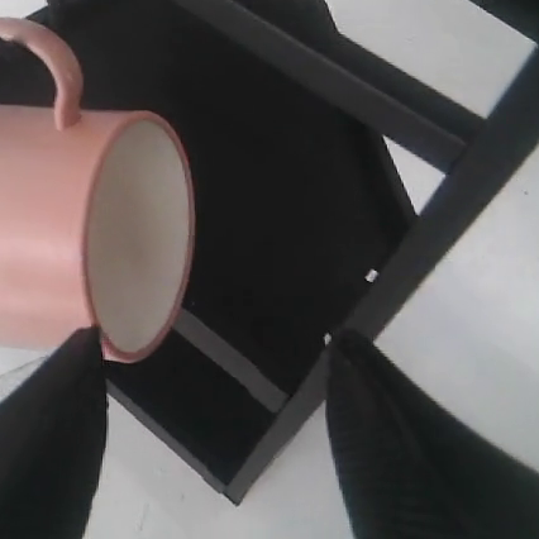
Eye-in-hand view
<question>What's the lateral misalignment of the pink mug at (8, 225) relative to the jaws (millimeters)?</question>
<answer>Left: 61 mm</answer>
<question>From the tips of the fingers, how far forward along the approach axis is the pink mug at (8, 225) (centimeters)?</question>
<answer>6.8 cm</answer>
